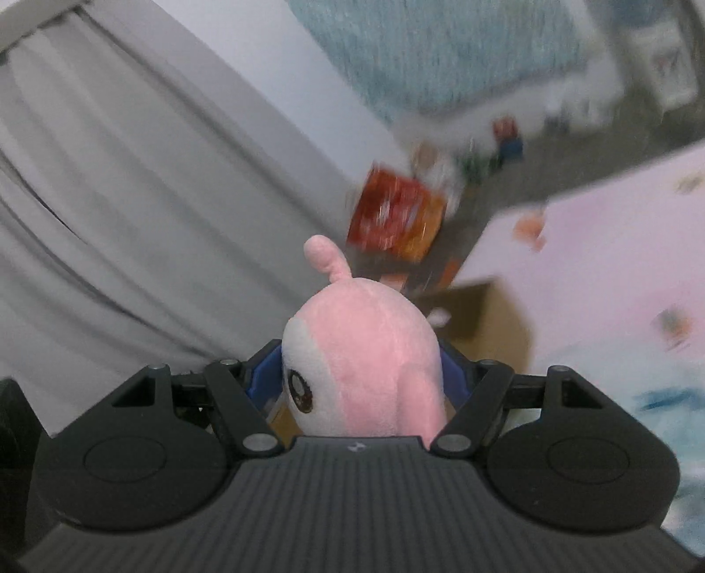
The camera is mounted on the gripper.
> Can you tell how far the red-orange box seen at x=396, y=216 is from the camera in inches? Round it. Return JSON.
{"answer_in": 58}
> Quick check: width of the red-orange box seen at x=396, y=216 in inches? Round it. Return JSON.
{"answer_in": 16}
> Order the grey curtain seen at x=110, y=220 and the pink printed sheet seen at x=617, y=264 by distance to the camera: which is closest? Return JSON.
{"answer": "pink printed sheet"}
